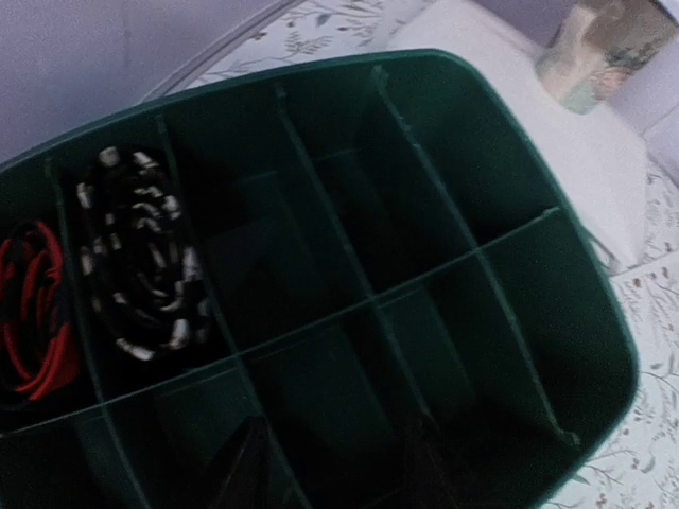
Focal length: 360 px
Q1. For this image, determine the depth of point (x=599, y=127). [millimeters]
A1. 285 mm

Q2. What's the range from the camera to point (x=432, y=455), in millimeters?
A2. 70 mm

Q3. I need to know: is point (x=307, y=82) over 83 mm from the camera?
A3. yes

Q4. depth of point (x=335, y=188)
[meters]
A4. 0.233 m

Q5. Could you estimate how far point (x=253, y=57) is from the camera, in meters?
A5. 0.272 m

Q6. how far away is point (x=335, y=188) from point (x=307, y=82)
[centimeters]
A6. 7.9 cm

